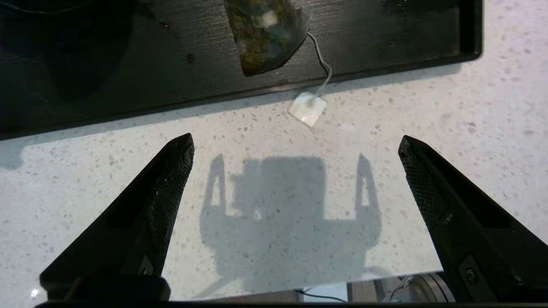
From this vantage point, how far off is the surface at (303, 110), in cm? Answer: 19.9 centimeters
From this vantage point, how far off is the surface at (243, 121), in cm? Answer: 20.1 centimeters
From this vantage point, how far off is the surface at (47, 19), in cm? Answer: 18.0 centimeters
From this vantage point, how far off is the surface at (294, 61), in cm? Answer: 18.7 centimeters
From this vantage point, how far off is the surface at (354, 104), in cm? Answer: 19.8 centimeters
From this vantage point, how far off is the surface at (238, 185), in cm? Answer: 21.4 centimeters
